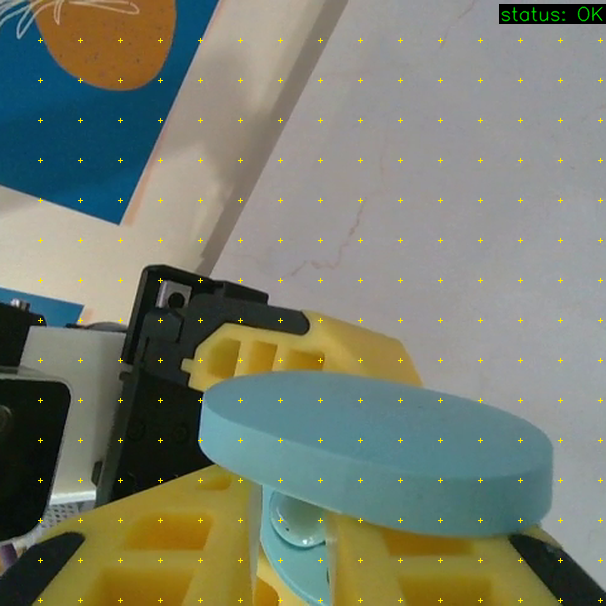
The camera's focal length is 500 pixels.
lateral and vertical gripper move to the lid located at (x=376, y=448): Right 11 mm, then up 24 mm
